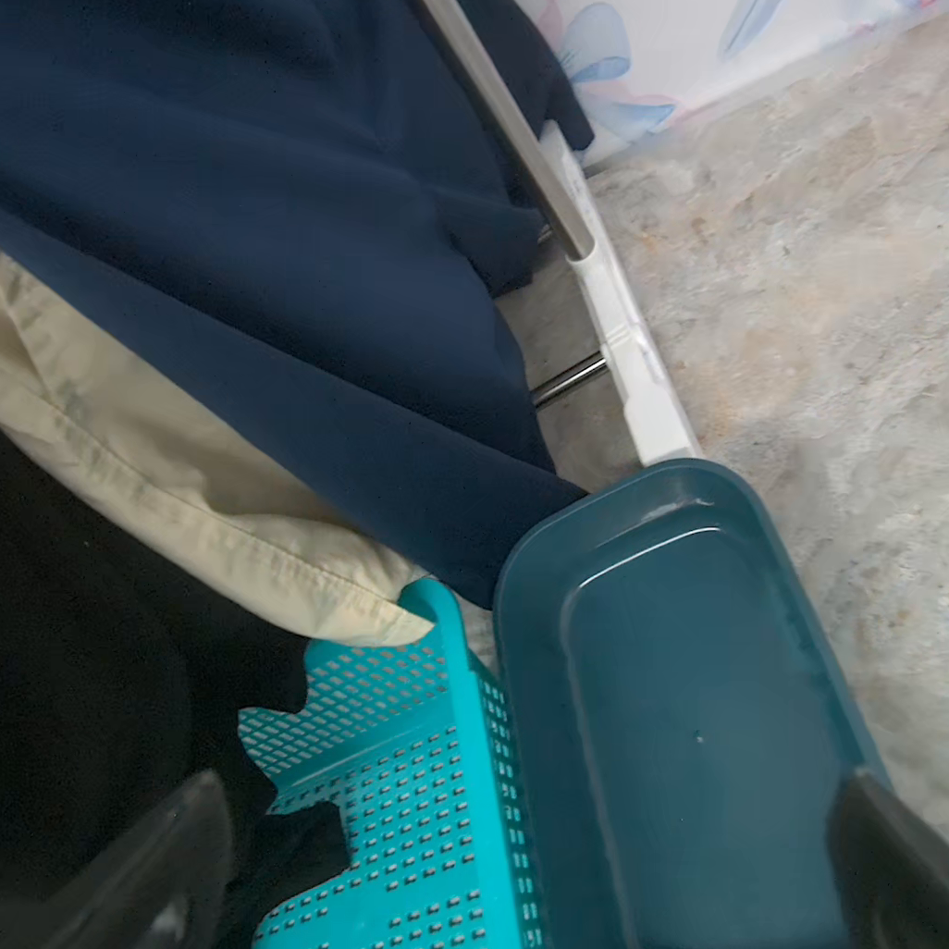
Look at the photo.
(1) Is the dark teal tray at column 673, row 670 located on the left relative to the gripper in this image?
Solution: No.
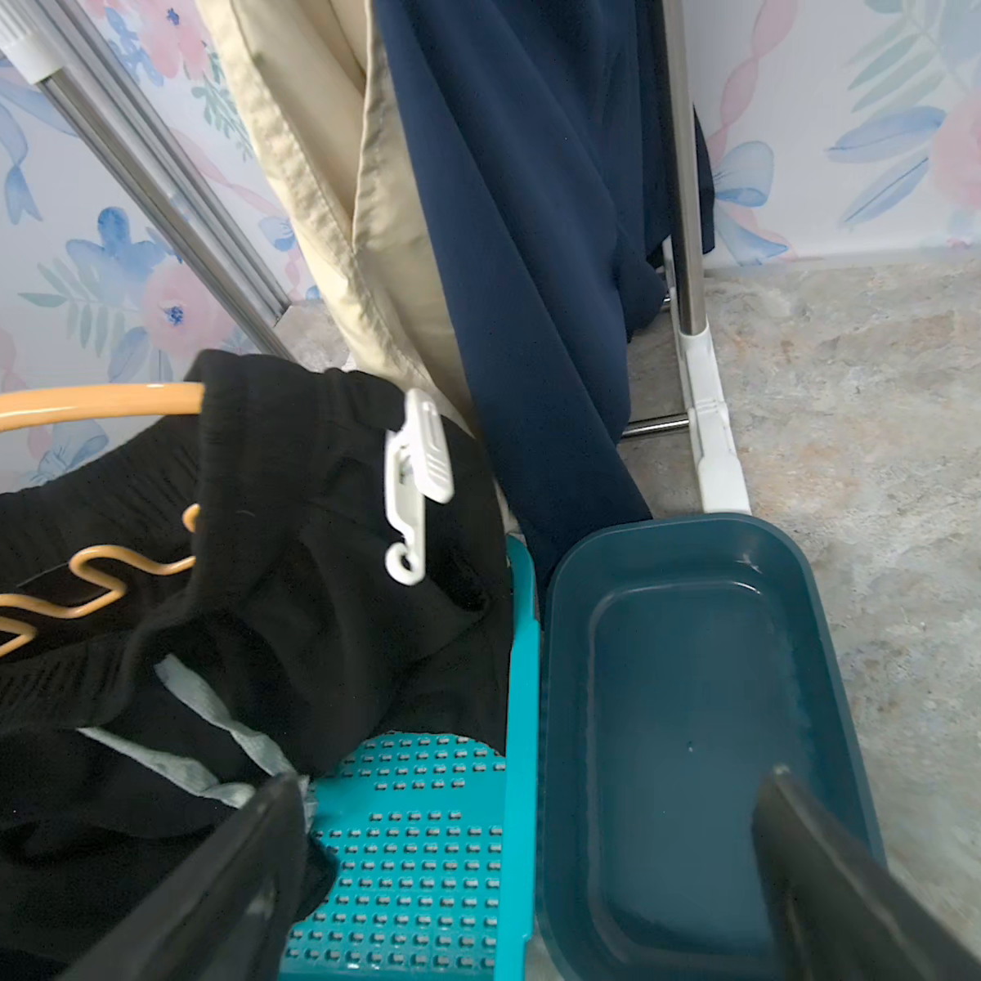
(2) Is the white clothespin located on the left relative to the gripper in this image?
Solution: Yes.
